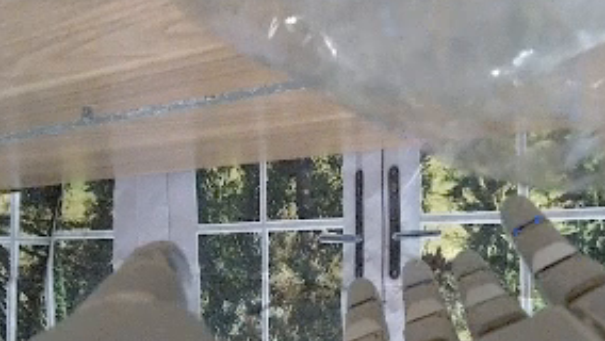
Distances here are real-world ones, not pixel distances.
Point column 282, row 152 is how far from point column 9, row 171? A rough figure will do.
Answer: 389 millimeters
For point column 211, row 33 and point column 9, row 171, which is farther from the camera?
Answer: Point column 9, row 171
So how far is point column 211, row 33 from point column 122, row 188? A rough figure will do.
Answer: 586 millimeters
